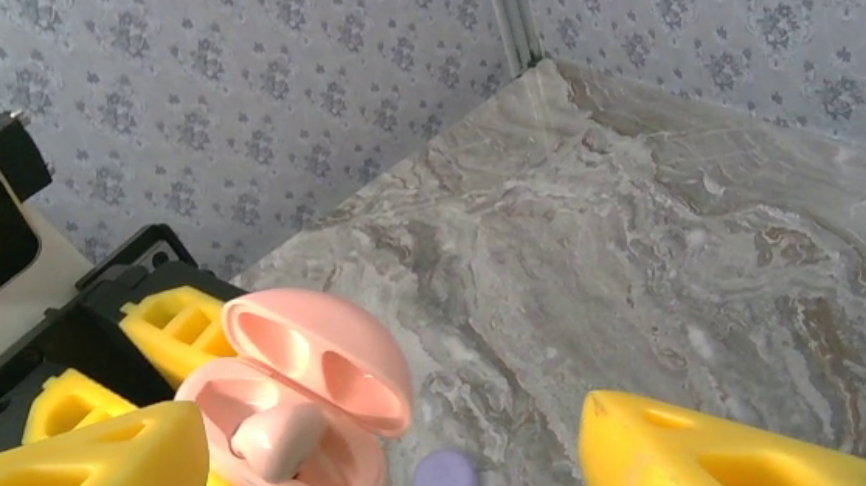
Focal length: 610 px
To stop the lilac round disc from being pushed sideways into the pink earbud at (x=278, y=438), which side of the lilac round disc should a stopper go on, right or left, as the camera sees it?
left
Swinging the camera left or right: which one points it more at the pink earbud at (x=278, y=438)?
left
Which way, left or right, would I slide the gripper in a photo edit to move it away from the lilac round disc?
left
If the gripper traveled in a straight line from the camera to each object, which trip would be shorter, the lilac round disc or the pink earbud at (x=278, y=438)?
the pink earbud
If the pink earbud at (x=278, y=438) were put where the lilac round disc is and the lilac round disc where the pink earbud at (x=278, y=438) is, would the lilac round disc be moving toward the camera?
yes
